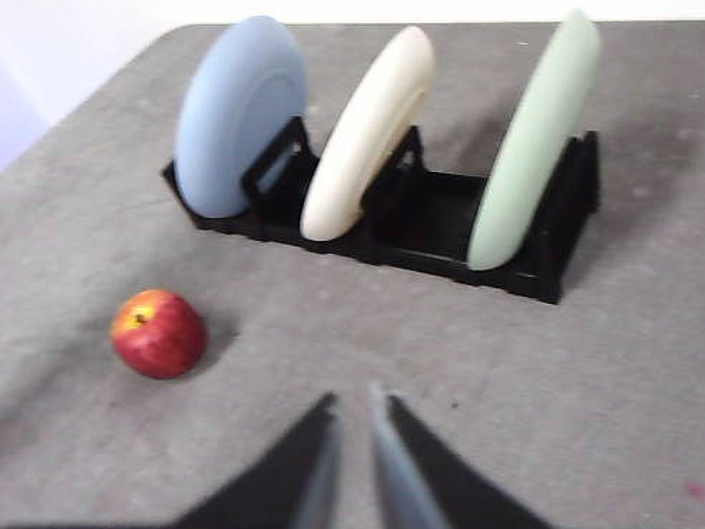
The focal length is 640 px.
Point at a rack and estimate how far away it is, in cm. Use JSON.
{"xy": [526, 274], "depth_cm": 49.5}
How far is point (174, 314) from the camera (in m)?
0.53
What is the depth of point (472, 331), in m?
0.51
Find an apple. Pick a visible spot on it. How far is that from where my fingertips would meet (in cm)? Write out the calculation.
Where the fingertips would meet: at (366, 405), depth ≈ 13.4 cm
Apple: at (159, 333), depth ≈ 52.0 cm
Forward = object depth − fingertip depth = 52.0 − 13.4 = 38.6 cm
Right of the fingertips ≈ -16.6 cm
Down from the fingertips ≈ 1.7 cm
Total distance = √(forward² + right² + down²) = √(38.6² + (-16.6)² + 1.7²) = 42.1 cm
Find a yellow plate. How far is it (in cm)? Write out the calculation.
Location: (370, 132)
Opposite edges: (309, 238), (424, 35)
Size in the image = √((424 − 309)² + (238 − 35)²) = 233 px
True size ≈ 18.0 cm
Distance from the camera = focal length × true size / size in the image = 640 × 18.0 / 233 = 49.4 cm
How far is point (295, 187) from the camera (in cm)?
66.9
